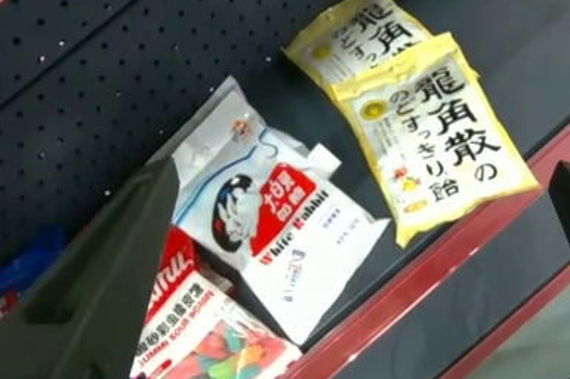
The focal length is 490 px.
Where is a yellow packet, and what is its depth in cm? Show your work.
Location: (441, 154)
Endpoints: (370, 164), (490, 110)
Apparent span = √((490 - 370)² + (164 - 110)²) = 132 px
Physical span ≈ 12.1 cm
Distance = focal length · physical span / apparent span = 490 · 12.1 / 132 = 44.9 cm
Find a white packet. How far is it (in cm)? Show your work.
Location: (261, 210)
Endpoints: (185, 138), (343, 283)
Apparent span = √((343 - 185)² + (283 - 138)²) = 214 px
Physical span ≈ 20.8 cm
Distance = focal length · physical span / apparent span = 490 · 20.8 / 214 = 47.6 cm
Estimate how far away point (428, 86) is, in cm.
48.2
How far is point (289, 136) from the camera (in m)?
0.507
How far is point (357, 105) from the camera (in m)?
0.500
